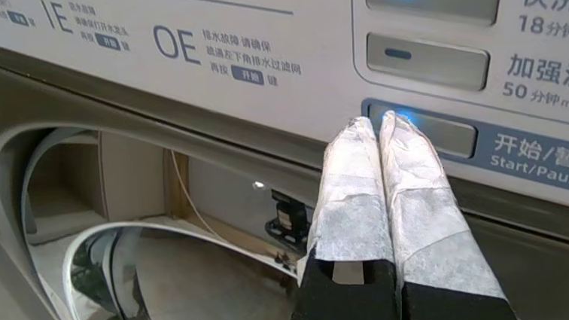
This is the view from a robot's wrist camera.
(1) Depth comparison between the spot at pixel (506,108) and the spot at pixel (28,263): which is farther?
Solution: the spot at pixel (28,263)
(2) Depth difference? the spot at pixel (428,58) vs. the spot at pixel (403,224).
Solution: 2.4 centimetres
(3) Which of the spot at pixel (38,59) and the spot at pixel (324,227) is at the front, depth-wise?
Solution: the spot at pixel (324,227)
(4) Where along the depth axis is the spot at pixel (115,109), counting from the camera?
Solution: 20.4 centimetres
(5) Any idea how far the spot at pixel (324,227) is from the spot at pixel (38,59)?
Solution: 17.3 centimetres
